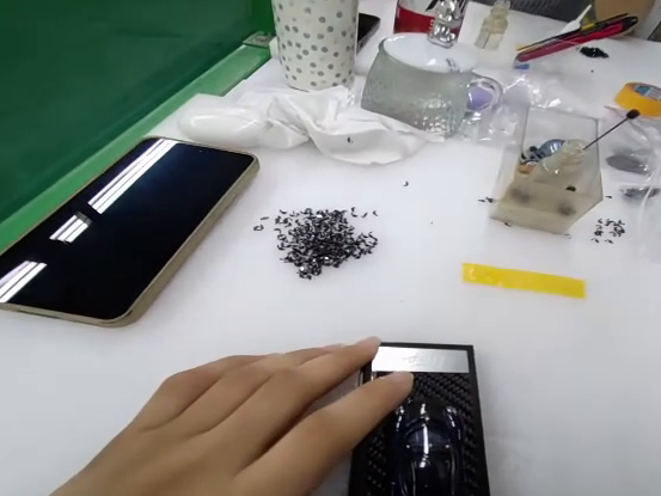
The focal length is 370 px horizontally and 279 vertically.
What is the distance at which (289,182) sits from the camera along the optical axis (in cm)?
27.8

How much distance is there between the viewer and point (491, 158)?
306 millimetres

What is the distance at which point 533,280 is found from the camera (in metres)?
0.21

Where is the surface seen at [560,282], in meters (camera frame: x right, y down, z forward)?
(0.149, 0.029, 0.214)

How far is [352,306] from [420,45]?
10.91 inches

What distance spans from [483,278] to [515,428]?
108 millimetres

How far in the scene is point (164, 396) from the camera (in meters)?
0.15

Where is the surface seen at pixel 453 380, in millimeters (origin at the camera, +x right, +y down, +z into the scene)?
(58, 82, 161)

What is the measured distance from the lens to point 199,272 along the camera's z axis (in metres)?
0.23

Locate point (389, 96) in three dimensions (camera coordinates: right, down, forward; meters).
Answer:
(0.055, -0.173, 0.332)

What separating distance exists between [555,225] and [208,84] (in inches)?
15.11

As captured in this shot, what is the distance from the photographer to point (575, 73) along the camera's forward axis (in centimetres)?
44.6

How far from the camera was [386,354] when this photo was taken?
0.593 feet

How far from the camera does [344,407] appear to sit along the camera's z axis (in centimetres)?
12.9

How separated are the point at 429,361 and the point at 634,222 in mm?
227

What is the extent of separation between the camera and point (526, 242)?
241 mm
